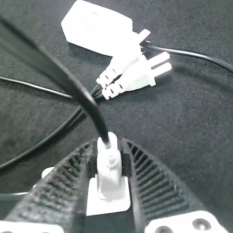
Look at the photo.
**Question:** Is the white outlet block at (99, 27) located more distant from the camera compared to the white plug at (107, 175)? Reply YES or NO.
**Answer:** YES

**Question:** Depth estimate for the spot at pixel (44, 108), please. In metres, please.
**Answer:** 0.179 m

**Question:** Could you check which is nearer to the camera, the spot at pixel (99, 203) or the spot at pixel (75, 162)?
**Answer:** the spot at pixel (75, 162)

